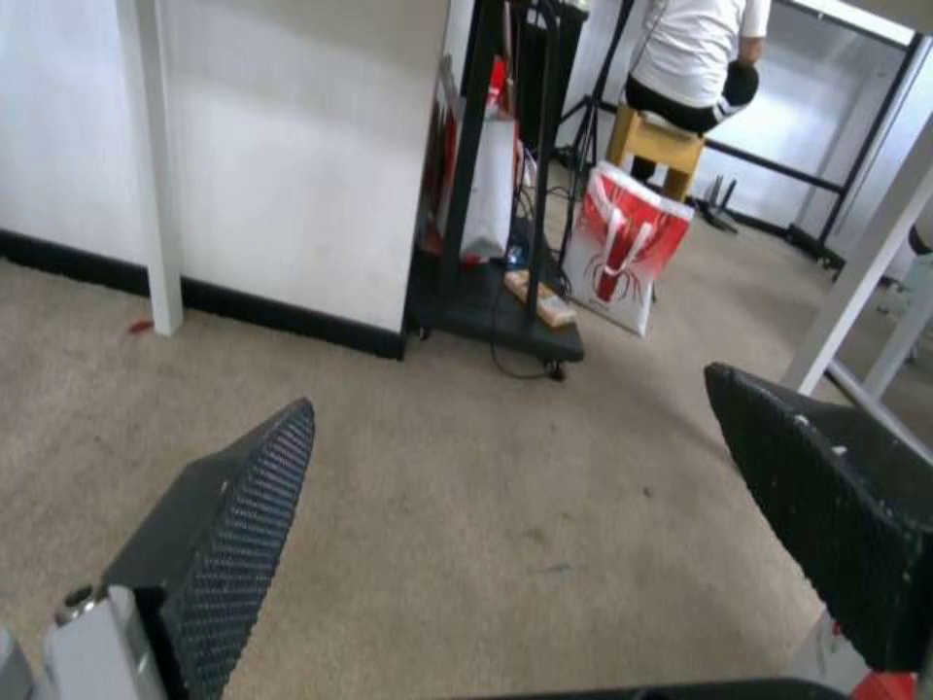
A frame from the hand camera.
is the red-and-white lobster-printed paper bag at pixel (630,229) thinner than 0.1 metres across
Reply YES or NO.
NO
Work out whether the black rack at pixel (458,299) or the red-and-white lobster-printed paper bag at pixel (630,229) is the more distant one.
The red-and-white lobster-printed paper bag
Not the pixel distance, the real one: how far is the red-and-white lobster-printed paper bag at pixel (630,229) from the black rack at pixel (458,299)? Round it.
22 inches
